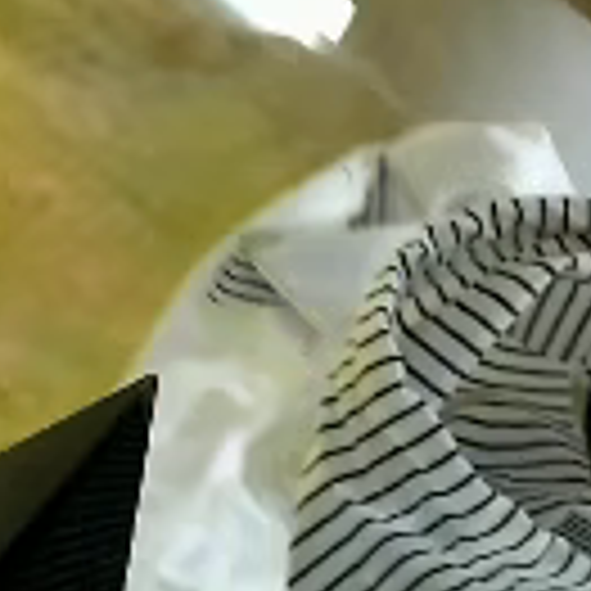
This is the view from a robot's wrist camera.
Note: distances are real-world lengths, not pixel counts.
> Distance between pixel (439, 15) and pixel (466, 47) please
Just about 1.2 in.
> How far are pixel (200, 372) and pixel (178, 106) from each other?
It comes to 3.4 in.
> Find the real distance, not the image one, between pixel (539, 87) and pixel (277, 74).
approx 8.2 in
